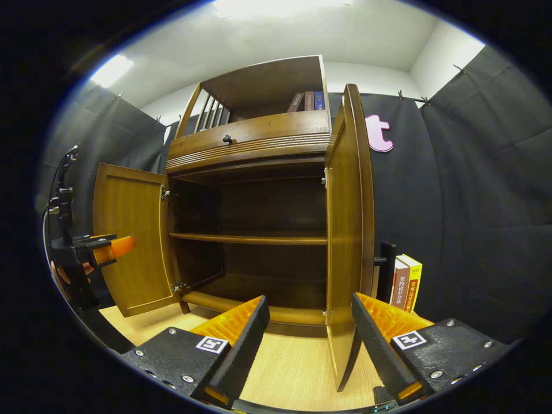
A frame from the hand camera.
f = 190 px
Question: does the spot at pixel (285, 115) exceed 8 in in distance from the camera
Answer: Yes

Question: Please determine how far apart the spot at pixel (392, 83) and the spot at pixel (285, 115) are. Give it in inches.
Answer: 49.9 in

Question: The spot at pixel (170, 155) further away than the spot at pixel (166, 149)?
Answer: No

Question: Say whether the spot at pixel (171, 130) sits closer to the lens than the spot at pixel (243, 187) does.
Answer: No

